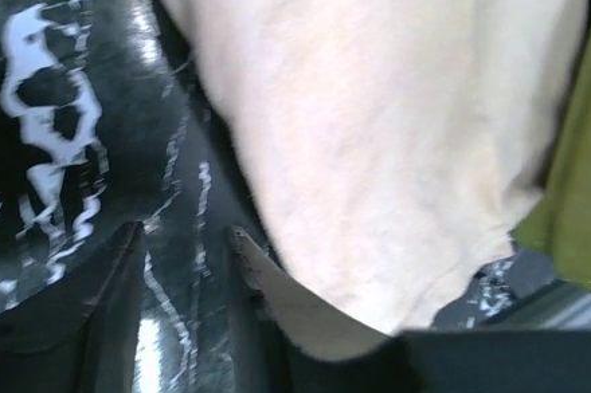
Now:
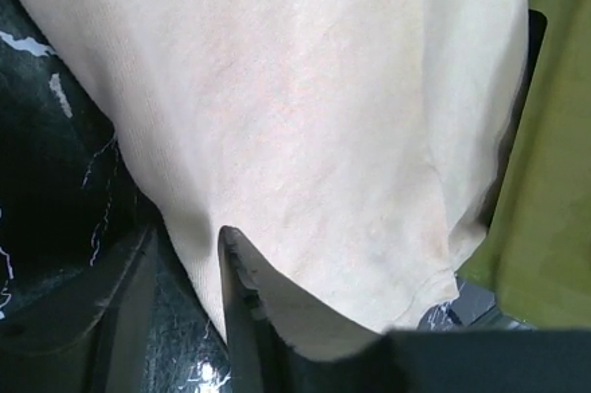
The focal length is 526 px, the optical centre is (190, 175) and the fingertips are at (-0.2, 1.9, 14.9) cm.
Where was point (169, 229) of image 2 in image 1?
[235, 146]
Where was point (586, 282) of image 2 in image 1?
out of view
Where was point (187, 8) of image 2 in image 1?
out of view
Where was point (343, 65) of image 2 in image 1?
[395, 7]
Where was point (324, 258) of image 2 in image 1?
[376, 195]
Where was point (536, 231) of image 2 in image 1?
out of view
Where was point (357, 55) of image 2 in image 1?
out of view
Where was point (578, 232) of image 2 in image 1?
out of view
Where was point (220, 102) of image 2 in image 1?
[283, 32]
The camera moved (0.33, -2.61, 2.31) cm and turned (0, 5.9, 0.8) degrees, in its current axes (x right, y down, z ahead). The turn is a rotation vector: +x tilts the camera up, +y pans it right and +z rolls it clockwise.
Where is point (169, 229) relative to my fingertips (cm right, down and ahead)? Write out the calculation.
Match in image 1: (235, 146)
Lens distortion: small
With the camera's turn undone = (235, 146) rotated by (0, -5.9, -0.8) degrees = (180, 146)
Shift in y = 146 - 229 = -83 px
Pixels from centre = 146 - 175 = -29 px
Depth = (focal length * move down - pixels from centre * move ahead) / shift = (526 * (-2.61) - (-29) * 2.31) / (-83) = (-1372.86 - (-66.99)) / (-83) = -1305.87 / (-83) = 15.7 cm
Right of the camera = (x - centre x) * depth / focal length = (169 - 190) * 15.7 / 526 = -0.6 cm
Down from the camera = (y - centre y) * depth / focal length = (229 - 175) * 15.7 / 526 = 1.6 cm
From the fingertips = (right, down, depth) - fingertips = (-0.6, 1.6, 15.7) - (-0.2, 1.9, 14.9) = (-0.4, -0.3, 0.8) cm
Is that point where the fingertips would close? maybe
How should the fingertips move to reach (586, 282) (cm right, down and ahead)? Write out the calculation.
Match in image 1: out of view, so can't triangulate
Depth by eye ~ 26.1 cm
Right of the camera ~ 20.0 cm
Down from the camera ~ 5.4 cm
From the fingertips = (right, down, depth) - fingertips = (20.0, 5.4, 26.1) - (-0.2, 1.9, 14.9) = (20.2, 3.5, 11.2) cm
Is that point where the fingertips would close? no
